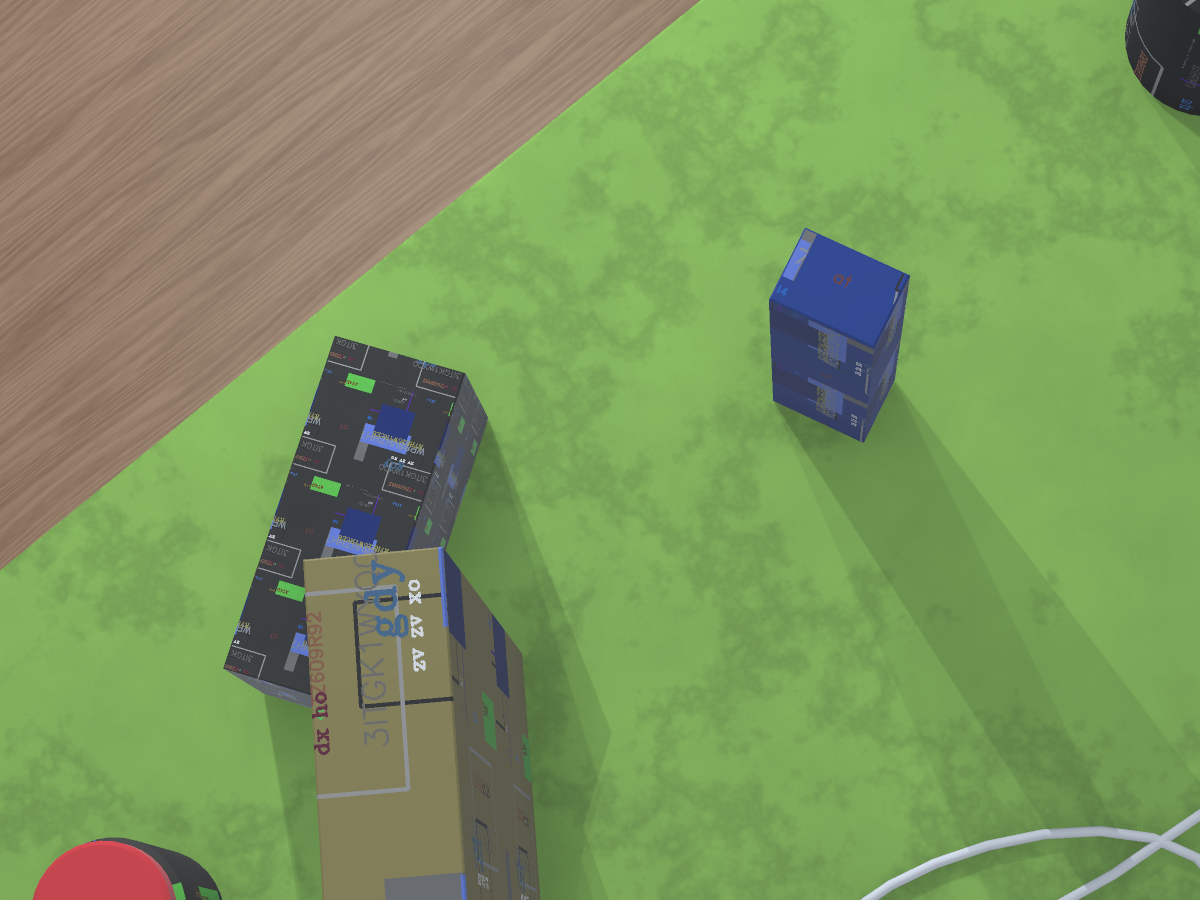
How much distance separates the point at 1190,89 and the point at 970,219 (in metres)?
0.12

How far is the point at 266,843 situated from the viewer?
1.30 m

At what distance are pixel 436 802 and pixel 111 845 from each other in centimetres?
25.6

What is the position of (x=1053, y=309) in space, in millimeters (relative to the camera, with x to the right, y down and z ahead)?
(223, -69, 1330)

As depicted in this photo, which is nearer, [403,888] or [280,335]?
[403,888]

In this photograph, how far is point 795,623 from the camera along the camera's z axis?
51.44 inches

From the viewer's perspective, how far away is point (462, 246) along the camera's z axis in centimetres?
135.8

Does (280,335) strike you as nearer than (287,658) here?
No

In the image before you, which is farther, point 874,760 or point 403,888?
point 874,760

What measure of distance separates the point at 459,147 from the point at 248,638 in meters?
1.09

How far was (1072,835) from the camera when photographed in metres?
1.27

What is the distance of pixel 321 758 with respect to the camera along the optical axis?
3.301 feet

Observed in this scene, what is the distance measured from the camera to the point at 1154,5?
1.26 metres

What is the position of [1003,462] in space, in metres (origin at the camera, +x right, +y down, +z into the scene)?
(0.196, 0.006, 1.316)

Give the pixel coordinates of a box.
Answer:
(836,334)

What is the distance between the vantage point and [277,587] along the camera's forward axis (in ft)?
4.04

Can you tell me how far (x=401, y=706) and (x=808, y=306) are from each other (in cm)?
26.2

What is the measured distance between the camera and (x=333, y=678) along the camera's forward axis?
1.01 metres
